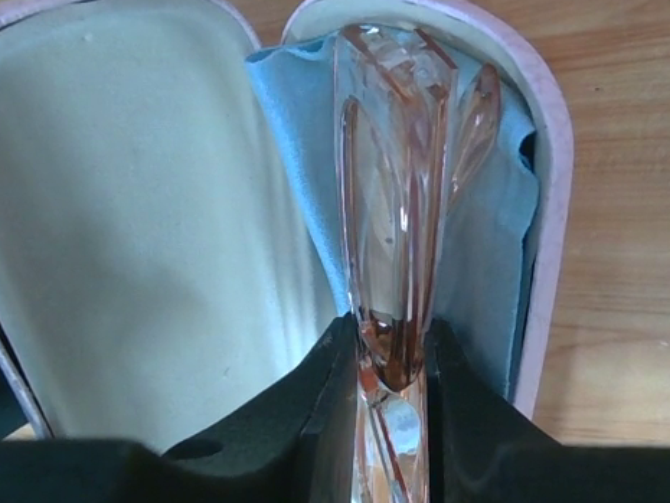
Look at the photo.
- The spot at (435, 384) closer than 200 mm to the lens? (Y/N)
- Y
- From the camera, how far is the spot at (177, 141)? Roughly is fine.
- about 122 mm
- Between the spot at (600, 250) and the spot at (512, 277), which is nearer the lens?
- the spot at (512, 277)
